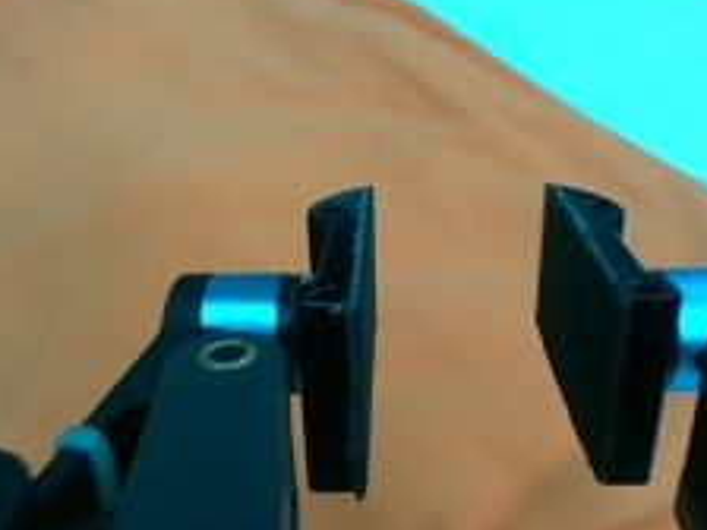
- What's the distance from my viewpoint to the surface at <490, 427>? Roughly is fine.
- 7 in
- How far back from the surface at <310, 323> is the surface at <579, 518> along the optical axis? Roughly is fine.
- 3 in
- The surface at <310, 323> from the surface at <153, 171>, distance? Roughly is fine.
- 7 in
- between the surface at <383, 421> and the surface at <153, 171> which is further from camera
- the surface at <153, 171>
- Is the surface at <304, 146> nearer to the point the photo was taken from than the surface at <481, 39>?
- yes
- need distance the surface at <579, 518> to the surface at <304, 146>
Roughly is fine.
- 7 in
